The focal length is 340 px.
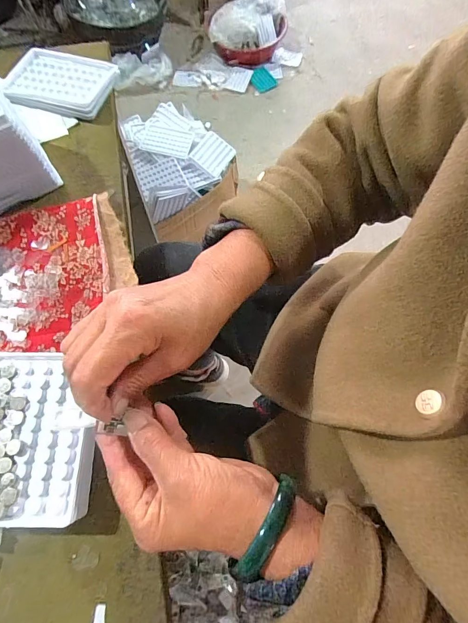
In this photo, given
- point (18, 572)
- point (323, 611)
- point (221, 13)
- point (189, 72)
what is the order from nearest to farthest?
1. point (323, 611)
2. point (18, 572)
3. point (221, 13)
4. point (189, 72)

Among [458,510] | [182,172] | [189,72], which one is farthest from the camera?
[189,72]

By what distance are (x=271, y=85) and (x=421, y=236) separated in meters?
1.65

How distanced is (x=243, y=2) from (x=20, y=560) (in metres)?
1.87

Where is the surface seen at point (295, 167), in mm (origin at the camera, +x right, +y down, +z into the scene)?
(51, -119, 281)

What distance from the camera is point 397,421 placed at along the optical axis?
18.5 centimetres

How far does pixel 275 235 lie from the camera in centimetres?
26.4

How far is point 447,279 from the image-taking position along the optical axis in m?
0.17

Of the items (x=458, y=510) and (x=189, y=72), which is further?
(x=189, y=72)

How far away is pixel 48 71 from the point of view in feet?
1.48

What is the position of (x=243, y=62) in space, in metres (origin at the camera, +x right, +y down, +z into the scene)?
(0.043, -1.102, 1.505)

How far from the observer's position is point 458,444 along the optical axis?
0.545 ft

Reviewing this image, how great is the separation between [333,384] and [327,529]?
89 millimetres

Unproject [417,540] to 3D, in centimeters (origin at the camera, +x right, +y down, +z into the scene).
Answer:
(8.9, 11.2, 16.5)

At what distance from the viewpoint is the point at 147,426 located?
0.23 metres

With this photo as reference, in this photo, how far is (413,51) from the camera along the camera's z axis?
1.62 metres

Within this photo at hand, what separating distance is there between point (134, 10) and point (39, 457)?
1732 millimetres

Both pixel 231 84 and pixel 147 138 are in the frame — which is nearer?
pixel 147 138

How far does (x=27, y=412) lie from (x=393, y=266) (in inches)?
11.41

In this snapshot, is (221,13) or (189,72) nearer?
(221,13)

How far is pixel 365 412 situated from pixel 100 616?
245 millimetres

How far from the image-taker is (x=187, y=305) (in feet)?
0.76

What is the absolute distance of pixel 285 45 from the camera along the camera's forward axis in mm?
1511
